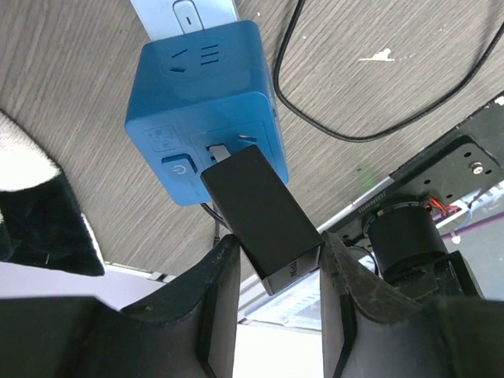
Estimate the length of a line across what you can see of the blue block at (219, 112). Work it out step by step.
Real size ≈ 5.9 cm
Opposite edges: (128, 134), (274, 99)
Size in pixels = √((274 − 128)² + (134 − 99)²) = 150 px
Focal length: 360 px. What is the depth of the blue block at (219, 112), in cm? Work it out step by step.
Distance from the camera = focal length × real size ÷ size in pixels = 360 × 5.9 ÷ 150 = 14.2 cm
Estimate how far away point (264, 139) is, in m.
0.15
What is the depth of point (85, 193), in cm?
28.6
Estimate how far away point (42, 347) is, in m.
0.03
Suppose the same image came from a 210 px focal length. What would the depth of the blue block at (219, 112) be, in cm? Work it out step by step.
Distance from the camera = focal length × real size ÷ size in pixels = 210 × 5.9 ÷ 150 = 8.3 cm
